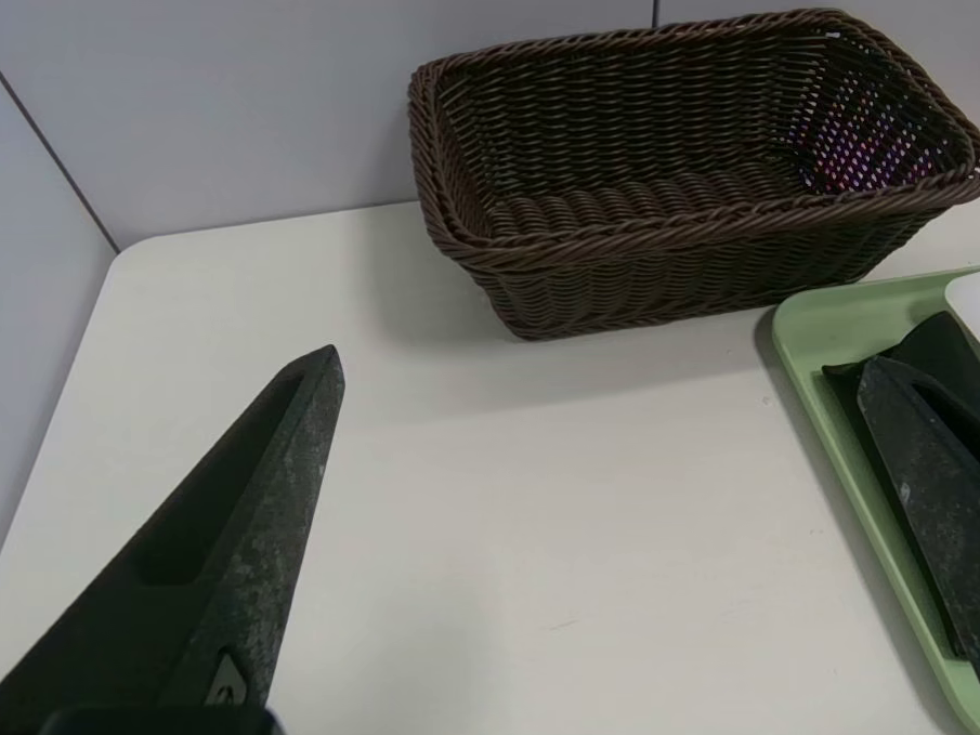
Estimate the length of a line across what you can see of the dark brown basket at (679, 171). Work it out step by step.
Real size ~ 29.6 cm
Edge pixels: (421, 206), (976, 129)
Size in the image = sqrt((976 - 421)**2 + (206 - 129)**2) = 560 px
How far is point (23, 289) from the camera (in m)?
0.406
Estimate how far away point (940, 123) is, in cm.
38.1
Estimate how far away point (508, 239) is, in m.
0.330
